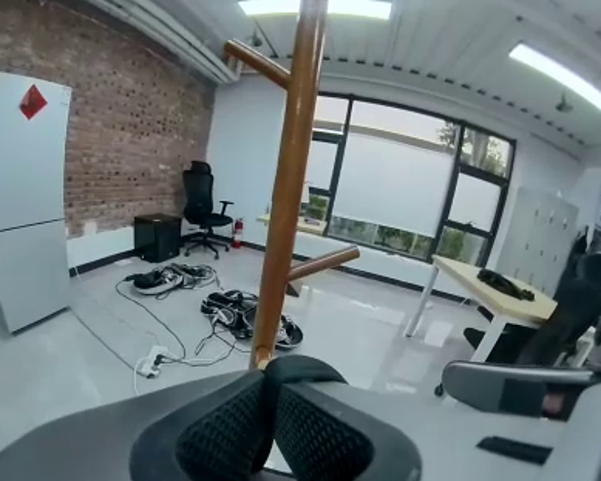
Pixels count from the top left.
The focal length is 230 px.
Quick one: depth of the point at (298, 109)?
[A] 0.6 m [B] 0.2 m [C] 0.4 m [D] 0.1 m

B

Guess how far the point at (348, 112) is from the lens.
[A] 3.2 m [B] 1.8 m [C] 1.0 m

A

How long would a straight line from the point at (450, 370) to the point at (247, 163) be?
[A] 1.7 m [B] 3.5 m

B

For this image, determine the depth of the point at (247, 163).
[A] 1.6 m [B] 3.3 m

B

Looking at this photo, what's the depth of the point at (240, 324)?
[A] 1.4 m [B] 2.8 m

A

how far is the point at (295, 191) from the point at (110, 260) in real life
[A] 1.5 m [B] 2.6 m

B

